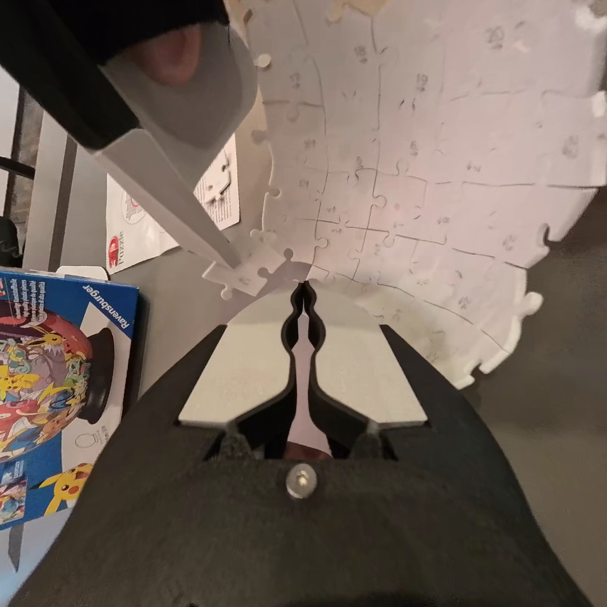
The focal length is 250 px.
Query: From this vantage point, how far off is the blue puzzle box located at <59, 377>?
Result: About 201mm
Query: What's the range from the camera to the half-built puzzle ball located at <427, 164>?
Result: About 94mm
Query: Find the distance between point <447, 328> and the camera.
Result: About 97mm
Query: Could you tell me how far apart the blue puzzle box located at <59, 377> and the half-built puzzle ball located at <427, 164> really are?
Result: About 284mm
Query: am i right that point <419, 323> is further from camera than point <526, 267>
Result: Yep
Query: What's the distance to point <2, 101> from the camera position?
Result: About 2988mm
